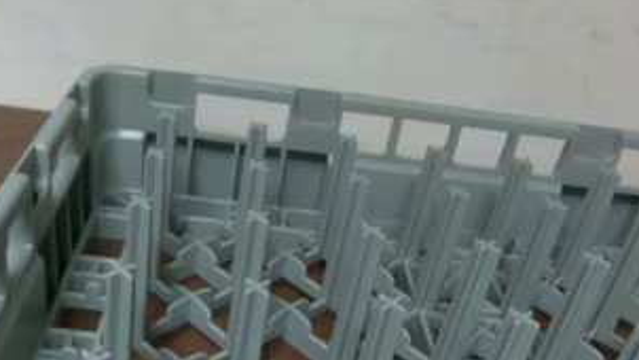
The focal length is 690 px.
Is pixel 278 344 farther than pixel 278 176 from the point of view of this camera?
No

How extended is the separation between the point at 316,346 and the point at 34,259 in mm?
149

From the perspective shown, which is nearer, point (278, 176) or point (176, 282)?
point (176, 282)

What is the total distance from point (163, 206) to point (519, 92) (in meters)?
0.329

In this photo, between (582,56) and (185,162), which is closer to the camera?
(185,162)

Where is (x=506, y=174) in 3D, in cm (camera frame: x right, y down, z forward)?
(11.5, -0.2, 44.8)

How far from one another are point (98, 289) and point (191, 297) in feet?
0.173

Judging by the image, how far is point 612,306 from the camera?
16.76 inches

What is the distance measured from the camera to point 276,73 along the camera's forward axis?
1.900ft

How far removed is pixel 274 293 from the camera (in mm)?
407

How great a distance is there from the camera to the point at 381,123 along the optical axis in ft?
1.620

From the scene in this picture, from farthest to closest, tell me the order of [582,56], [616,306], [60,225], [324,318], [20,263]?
[582,56] → [616,306] → [324,318] → [60,225] → [20,263]

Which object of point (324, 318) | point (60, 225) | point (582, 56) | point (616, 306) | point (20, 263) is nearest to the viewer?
point (20, 263)

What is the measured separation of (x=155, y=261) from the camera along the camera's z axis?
0.375m

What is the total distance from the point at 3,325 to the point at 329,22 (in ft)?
1.243

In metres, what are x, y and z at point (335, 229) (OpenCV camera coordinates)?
(0.009, 0.032, 0.439)

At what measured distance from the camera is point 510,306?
0.415 m

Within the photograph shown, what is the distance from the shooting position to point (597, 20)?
0.577m

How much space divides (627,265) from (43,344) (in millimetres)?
334

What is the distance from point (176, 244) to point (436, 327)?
0.161 m

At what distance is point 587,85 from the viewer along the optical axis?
59.9cm

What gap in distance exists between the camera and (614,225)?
0.473 m

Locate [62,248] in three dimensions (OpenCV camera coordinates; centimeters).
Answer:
(-13.7, 3.6, 35.2)
